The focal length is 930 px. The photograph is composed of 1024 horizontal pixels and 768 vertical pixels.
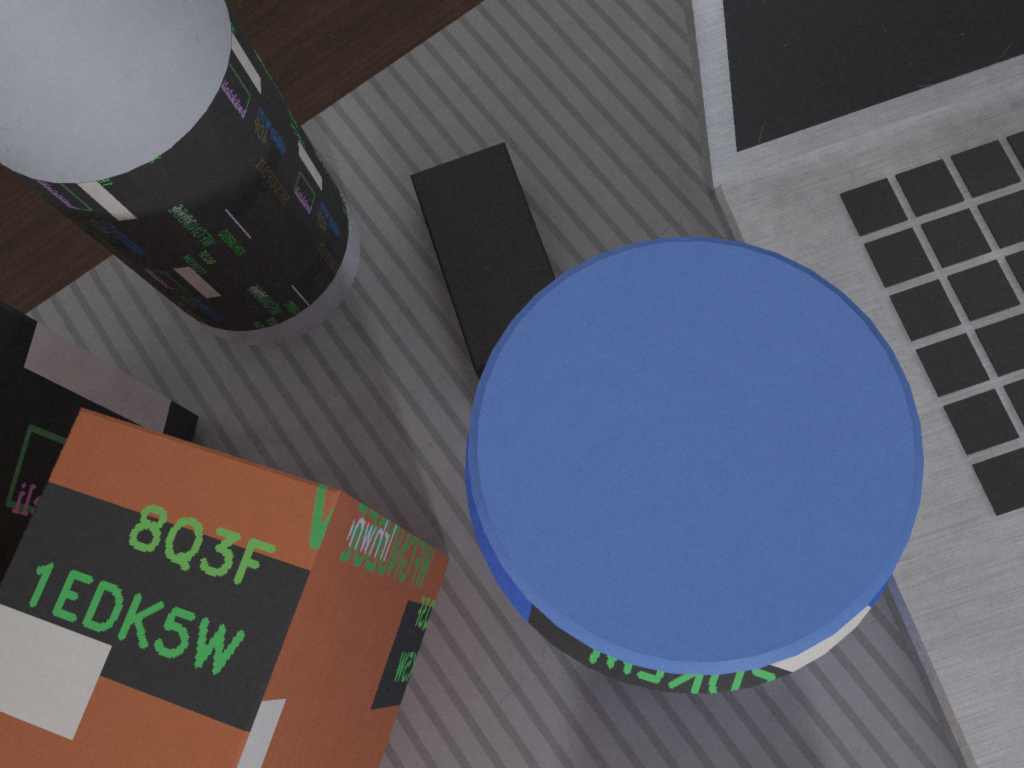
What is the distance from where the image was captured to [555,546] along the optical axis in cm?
15.9

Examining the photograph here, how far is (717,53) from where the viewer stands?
0.28 meters

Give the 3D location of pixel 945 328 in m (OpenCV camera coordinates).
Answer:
(0.133, -0.017, 0.286)

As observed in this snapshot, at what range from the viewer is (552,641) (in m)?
0.17

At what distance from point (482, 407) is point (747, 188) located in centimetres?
17.7

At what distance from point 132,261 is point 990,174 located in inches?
10.45

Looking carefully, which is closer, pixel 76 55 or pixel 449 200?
pixel 76 55

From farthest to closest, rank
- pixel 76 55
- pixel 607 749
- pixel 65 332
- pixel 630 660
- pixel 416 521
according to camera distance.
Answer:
pixel 65 332 → pixel 416 521 → pixel 607 749 → pixel 76 55 → pixel 630 660

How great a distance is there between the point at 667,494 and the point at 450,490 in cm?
15.1

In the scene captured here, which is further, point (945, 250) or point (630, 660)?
point (945, 250)

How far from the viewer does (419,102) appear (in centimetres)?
34.6

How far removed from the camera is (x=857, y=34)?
0.931ft

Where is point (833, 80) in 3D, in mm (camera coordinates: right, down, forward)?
(101, -96, 293)

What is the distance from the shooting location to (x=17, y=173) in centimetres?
21.8

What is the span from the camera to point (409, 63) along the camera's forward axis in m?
0.35

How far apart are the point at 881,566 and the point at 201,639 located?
0.12 metres

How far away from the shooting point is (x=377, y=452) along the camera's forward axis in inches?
12.14
